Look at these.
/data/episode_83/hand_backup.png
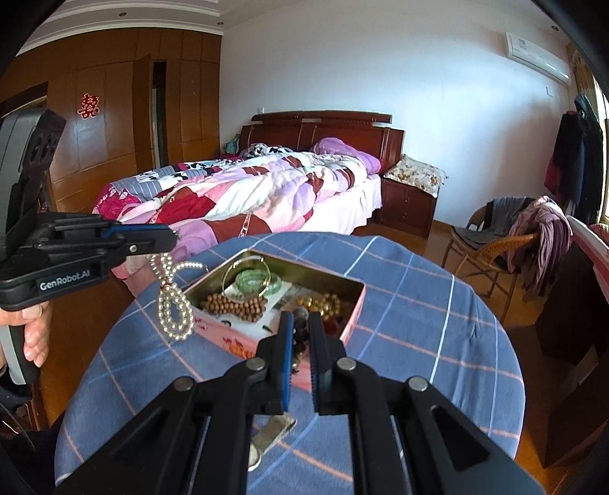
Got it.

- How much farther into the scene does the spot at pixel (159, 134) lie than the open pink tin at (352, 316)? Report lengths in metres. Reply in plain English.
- Along the depth axis, the spot at pixel (159, 134) lies beyond the open pink tin at (352, 316) by 2.27 metres.
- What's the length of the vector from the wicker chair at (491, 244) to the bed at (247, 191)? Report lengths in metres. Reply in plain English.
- Taking depth into account, the wicker chair at (491, 244) and the bed at (247, 191) are 1.05 metres apart.
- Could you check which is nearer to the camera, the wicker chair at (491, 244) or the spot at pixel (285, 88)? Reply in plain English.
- In this photo, of the wicker chair at (491, 244) and the spot at pixel (285, 88), the one closer to the camera is the wicker chair at (491, 244).
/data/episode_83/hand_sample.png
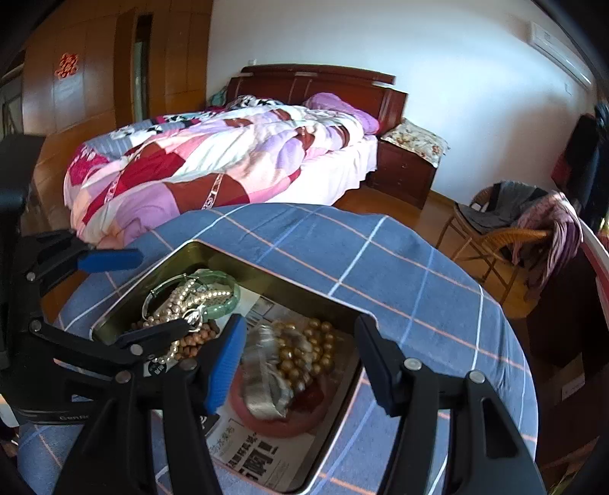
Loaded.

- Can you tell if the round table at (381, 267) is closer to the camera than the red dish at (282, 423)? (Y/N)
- N
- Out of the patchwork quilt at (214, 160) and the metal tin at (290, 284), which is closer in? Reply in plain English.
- Of the patchwork quilt at (214, 160) and the metal tin at (290, 284), nearest the camera position is the metal tin.
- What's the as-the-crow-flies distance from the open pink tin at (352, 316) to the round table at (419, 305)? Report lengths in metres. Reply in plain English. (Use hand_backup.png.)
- Between the open pink tin at (352, 316) and the round table at (419, 305), the distance is 0.14 metres.
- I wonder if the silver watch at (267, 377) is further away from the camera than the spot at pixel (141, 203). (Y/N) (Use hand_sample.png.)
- N
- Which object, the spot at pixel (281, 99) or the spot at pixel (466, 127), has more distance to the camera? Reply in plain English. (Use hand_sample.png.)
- Looking at the spot at pixel (281, 99) and the spot at pixel (466, 127), the one further back is the spot at pixel (281, 99).
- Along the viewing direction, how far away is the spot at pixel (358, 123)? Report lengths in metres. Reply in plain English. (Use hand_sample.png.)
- The spot at pixel (358, 123) lies at roughly 1.41 metres from the camera.
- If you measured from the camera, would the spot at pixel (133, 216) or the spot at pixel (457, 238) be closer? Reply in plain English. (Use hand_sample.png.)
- Of the spot at pixel (457, 238) and the spot at pixel (133, 216), the one nearer the lens is the spot at pixel (133, 216).
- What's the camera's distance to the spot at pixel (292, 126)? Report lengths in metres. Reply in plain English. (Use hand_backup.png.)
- The distance between the lens and the spot at pixel (292, 126) is 2.32 metres.
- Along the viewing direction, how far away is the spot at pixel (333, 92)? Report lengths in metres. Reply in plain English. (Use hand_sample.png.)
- From where the picture was taken, the spot at pixel (333, 92) is about 1.71 metres away.
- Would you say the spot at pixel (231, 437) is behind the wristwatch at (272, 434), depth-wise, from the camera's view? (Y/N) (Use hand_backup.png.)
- N
